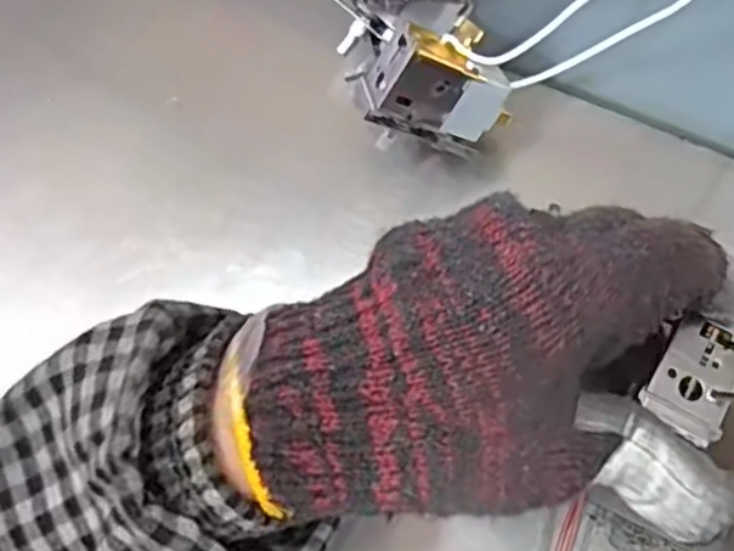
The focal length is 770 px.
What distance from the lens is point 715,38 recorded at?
326 mm

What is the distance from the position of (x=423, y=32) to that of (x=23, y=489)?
0.200 meters

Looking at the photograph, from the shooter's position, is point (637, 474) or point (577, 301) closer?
point (577, 301)

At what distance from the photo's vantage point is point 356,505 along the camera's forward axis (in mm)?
209

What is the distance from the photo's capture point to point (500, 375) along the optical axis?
0.194m

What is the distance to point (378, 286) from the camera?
0.701 feet

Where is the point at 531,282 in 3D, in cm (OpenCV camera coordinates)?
(4.2, 0.2, 19.1)

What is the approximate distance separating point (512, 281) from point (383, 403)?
1.74 inches

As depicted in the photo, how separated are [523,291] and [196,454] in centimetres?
9.4

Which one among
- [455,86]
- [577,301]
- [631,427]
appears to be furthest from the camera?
[455,86]

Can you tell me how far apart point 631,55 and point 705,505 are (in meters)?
0.203

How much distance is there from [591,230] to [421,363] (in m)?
0.059

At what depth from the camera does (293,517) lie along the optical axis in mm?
216

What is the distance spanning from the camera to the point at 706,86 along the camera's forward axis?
32.5 cm

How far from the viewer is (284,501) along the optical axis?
21.1 cm

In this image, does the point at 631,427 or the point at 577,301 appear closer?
the point at 577,301

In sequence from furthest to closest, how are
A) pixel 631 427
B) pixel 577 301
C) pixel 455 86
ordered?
pixel 455 86
pixel 631 427
pixel 577 301

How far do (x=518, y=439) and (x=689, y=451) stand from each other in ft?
0.163

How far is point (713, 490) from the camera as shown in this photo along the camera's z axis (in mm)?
207

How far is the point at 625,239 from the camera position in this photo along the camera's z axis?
20.2 centimetres

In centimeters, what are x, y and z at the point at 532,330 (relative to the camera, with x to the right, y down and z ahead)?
(4.2, 1.3, 19.0)

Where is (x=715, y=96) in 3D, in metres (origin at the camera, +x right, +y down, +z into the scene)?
(0.157, -0.080, 0.325)
